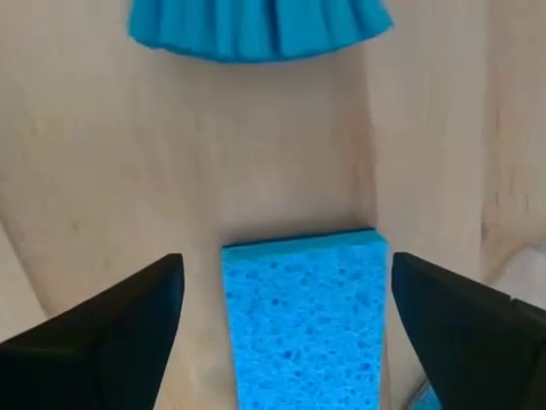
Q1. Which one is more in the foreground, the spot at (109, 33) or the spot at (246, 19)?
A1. spot at (246, 19)

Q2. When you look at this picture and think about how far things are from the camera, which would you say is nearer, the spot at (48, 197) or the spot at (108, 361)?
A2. spot at (108, 361)

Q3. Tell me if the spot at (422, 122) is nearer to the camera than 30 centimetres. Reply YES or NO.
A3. YES.

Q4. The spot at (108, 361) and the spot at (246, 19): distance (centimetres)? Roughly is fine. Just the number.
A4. 8

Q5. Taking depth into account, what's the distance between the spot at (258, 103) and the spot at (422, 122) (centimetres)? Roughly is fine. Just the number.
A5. 6

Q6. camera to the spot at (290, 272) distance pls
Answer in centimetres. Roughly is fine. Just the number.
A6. 14

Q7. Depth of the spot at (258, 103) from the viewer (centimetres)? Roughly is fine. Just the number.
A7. 13

